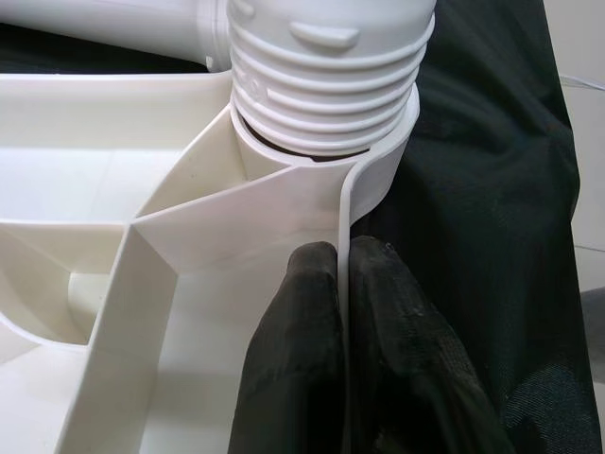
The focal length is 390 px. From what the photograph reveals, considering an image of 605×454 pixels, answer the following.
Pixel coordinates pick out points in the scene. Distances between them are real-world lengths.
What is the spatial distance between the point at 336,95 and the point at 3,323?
0.118m

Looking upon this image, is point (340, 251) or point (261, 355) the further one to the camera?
point (340, 251)

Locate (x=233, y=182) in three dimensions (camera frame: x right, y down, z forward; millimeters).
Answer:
(-29, -18, 152)

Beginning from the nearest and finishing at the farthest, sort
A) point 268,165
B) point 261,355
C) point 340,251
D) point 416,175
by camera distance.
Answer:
point 261,355 < point 340,251 < point 268,165 < point 416,175

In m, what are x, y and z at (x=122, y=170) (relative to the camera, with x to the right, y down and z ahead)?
(-0.083, -0.025, 0.173)

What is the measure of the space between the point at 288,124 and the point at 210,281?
2.75 inches

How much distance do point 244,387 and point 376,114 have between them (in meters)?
0.075

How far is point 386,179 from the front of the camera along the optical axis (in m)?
0.135

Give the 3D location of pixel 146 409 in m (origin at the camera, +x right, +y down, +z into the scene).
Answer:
(-0.052, 0.058, 0.124)

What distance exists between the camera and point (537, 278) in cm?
13.5

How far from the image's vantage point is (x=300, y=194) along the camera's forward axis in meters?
0.121

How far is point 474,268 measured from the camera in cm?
13.5

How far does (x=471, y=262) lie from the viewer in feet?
0.448

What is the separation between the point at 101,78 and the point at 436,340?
15.9 cm

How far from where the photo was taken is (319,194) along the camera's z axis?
12.2cm

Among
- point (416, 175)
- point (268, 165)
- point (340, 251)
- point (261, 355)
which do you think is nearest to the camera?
point (261, 355)

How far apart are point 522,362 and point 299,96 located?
0.344 ft

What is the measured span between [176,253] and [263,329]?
0.078m

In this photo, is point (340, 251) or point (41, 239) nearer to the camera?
point (340, 251)

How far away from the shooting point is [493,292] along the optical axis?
0.131m

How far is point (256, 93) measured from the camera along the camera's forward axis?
0.330 feet

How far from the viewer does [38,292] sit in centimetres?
13.2

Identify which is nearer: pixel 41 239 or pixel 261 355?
pixel 261 355
